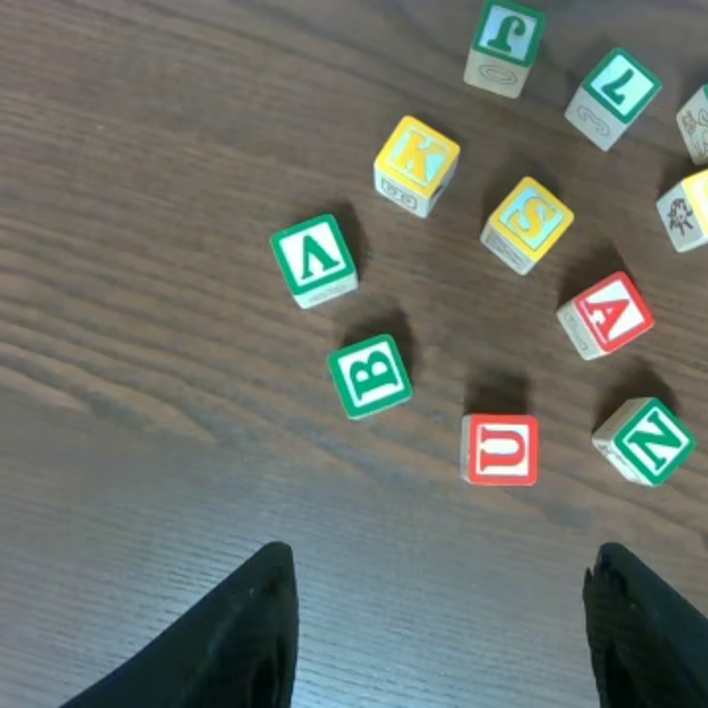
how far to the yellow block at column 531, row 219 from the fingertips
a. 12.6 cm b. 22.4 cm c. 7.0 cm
b. 22.4 cm
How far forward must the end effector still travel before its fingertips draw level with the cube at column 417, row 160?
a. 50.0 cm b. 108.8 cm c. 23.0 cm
c. 23.0 cm
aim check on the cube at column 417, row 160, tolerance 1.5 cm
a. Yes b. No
b. No
